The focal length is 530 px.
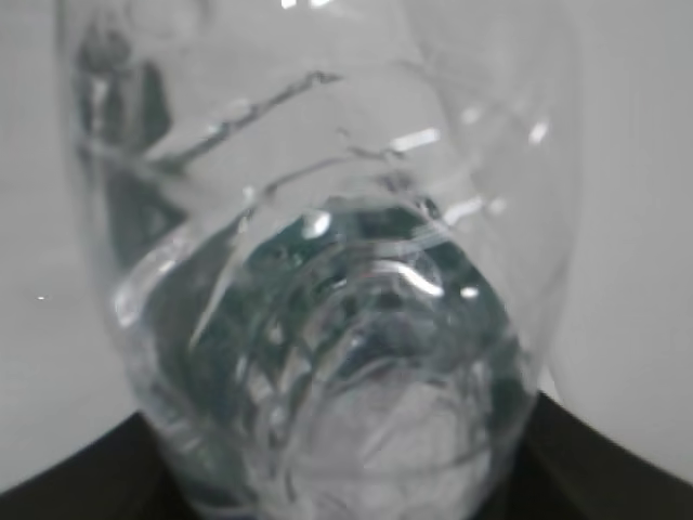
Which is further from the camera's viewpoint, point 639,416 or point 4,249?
point 639,416

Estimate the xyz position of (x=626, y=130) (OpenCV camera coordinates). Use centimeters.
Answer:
(24.3, -9.6, 46.9)

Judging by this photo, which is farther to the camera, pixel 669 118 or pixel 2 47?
pixel 669 118

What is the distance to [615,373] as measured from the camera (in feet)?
1.771

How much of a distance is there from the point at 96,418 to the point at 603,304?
1.547 ft

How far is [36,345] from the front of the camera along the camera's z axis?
0.202 meters

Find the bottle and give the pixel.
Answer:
[325, 270]

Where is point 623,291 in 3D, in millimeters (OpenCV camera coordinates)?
(262, 50, 513)

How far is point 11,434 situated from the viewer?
188 mm

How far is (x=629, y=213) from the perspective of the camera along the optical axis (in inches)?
19.26

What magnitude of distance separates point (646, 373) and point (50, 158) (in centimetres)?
53.6

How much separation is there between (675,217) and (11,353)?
0.495 metres

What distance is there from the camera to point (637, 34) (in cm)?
44.3

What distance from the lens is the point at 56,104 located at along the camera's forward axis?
0.238 metres

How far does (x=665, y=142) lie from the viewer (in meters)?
0.456

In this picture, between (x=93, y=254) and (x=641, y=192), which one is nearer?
(x=93, y=254)

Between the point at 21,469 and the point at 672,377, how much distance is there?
533 mm

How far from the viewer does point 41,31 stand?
24.1 centimetres
